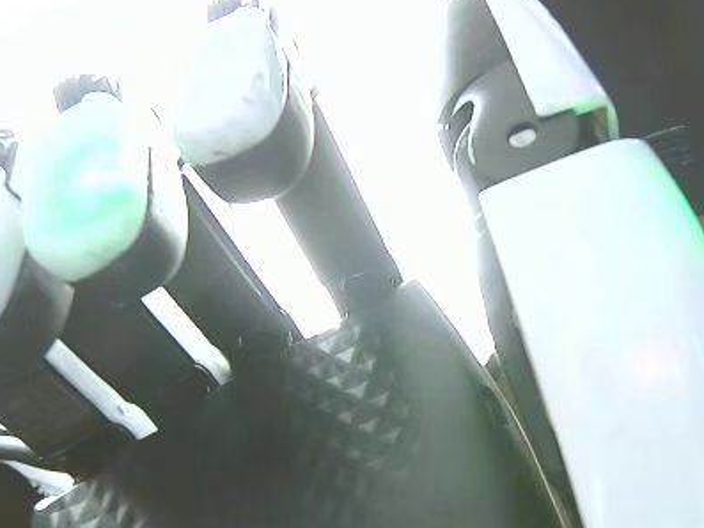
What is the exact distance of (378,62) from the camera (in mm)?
547

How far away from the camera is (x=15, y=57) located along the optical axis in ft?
1.301

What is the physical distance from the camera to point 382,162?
0.572 meters

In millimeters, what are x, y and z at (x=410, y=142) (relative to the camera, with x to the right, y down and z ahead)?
(59, -117, 587)

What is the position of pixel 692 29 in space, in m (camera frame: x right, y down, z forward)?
(0.443, -0.311, 0.732)

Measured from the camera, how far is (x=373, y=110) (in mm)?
553

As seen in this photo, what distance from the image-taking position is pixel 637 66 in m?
0.760

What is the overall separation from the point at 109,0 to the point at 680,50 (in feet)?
2.263

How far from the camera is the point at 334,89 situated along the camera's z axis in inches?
20.74

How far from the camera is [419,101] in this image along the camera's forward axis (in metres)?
0.583

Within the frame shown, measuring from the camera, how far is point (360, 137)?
0.553 metres

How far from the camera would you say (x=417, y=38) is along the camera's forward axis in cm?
56.6

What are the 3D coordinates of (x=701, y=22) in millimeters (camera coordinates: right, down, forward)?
(452, -319, 726)
